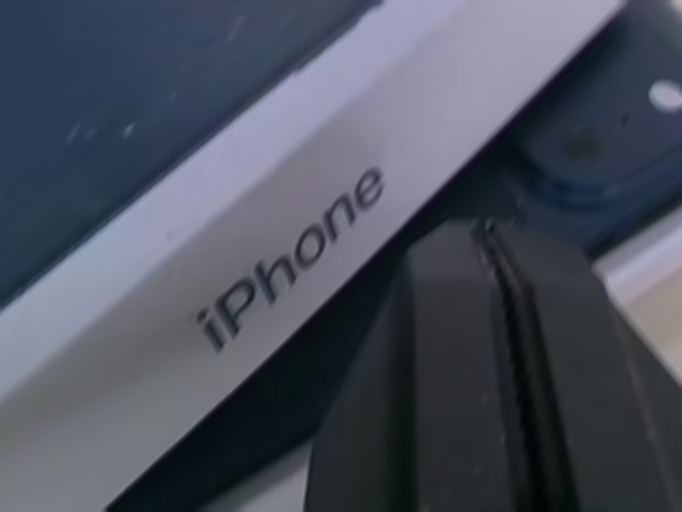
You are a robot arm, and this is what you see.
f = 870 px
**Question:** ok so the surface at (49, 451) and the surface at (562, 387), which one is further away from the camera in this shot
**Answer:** surface at (49, 451)

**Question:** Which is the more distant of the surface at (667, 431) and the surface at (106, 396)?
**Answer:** surface at (106, 396)

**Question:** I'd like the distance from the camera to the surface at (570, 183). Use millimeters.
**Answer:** 138

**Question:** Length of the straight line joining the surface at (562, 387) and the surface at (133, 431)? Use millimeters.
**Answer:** 53

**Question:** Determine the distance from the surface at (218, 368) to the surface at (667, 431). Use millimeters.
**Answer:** 55

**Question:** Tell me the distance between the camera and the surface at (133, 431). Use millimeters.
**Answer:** 99

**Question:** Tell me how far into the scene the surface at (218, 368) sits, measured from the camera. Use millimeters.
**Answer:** 104

